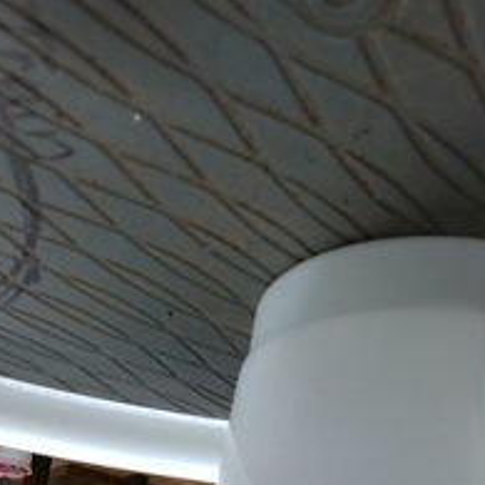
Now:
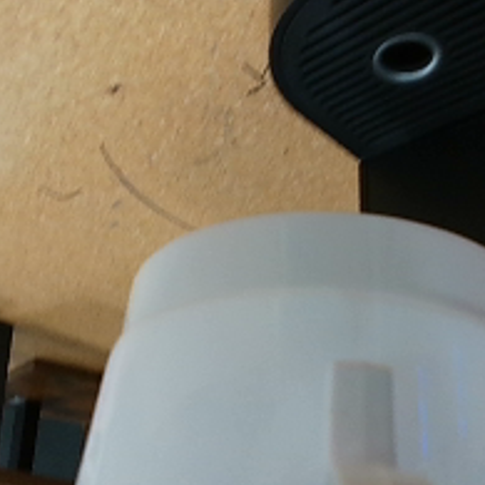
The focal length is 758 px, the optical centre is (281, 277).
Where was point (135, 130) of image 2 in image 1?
hidden
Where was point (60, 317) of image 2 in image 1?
hidden
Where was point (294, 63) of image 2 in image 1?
hidden
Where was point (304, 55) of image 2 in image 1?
hidden
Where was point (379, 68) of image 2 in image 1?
hidden
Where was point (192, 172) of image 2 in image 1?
hidden
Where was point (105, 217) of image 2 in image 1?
hidden
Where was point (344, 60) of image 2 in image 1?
hidden
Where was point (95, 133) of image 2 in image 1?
hidden
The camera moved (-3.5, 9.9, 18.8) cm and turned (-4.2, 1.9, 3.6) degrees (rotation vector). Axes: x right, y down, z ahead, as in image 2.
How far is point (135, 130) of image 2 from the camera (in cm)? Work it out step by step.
Match in image 1: hidden, so can't triangulate
Estimated depth: about 42.6 cm
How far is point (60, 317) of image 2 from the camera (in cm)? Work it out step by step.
Match in image 1: hidden, so can't triangulate
Estimated depth: about 68.7 cm
